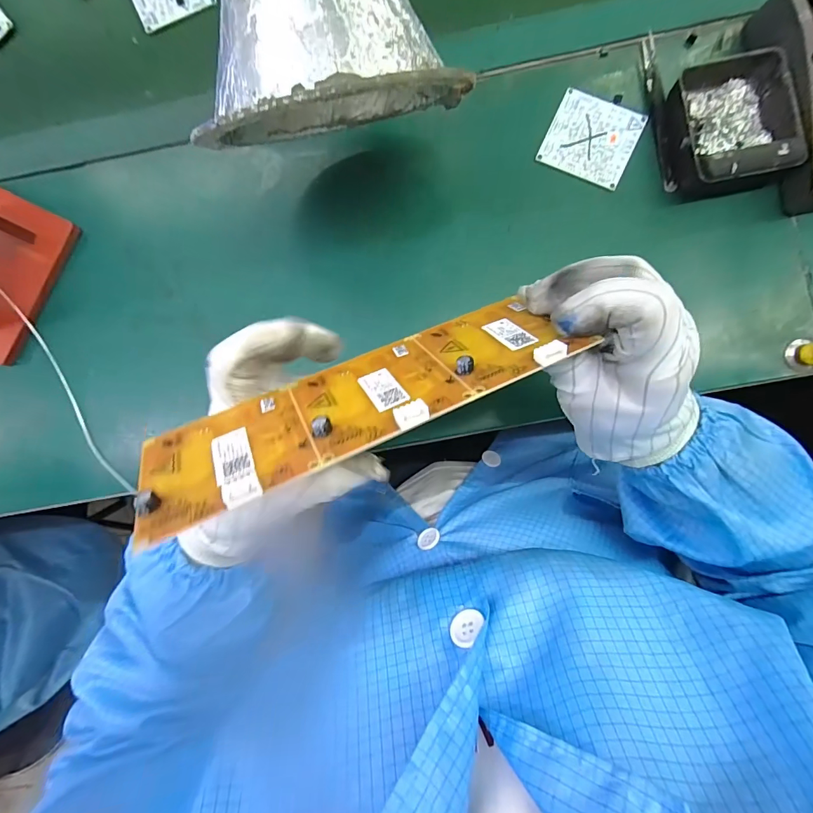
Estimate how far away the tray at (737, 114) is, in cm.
31.9
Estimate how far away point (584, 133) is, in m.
0.34
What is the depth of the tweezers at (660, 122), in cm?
33.6
